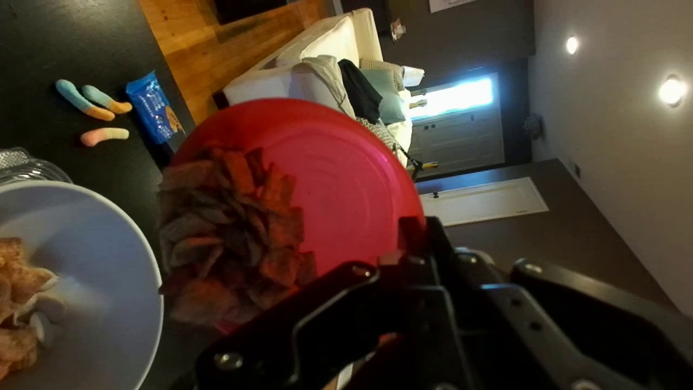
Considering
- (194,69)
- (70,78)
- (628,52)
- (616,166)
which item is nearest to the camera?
(70,78)

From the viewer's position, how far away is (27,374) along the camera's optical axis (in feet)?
0.643

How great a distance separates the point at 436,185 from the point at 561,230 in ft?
5.068

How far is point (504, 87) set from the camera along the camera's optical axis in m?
5.375

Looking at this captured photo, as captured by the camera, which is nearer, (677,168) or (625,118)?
(677,168)

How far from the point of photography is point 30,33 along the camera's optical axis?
31.8 cm

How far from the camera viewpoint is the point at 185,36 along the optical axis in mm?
1970

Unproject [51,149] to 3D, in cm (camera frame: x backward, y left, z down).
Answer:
(-31.8, 23.8, -3.9)

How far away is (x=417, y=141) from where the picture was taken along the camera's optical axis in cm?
548.3

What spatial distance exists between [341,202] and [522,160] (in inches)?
234.16

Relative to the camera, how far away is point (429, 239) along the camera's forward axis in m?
0.146

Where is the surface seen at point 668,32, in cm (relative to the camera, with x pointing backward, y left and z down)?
(-292.7, -235.1, -122.0)

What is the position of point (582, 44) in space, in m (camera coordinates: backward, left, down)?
(-4.062, -2.379, -1.567)

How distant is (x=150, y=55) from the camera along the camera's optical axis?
0.455 meters

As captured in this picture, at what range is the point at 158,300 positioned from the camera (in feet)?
0.740

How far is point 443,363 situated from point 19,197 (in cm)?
17.2

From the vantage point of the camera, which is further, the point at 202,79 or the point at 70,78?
the point at 202,79

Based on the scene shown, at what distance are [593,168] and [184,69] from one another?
401.2 cm

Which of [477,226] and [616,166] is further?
[477,226]

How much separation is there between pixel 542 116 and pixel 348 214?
18.576 ft

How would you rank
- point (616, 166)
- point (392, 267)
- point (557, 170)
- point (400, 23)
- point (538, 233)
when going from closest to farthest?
point (392, 267), point (616, 166), point (538, 233), point (557, 170), point (400, 23)

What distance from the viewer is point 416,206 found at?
16.6 centimetres

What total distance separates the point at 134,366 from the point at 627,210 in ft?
14.217
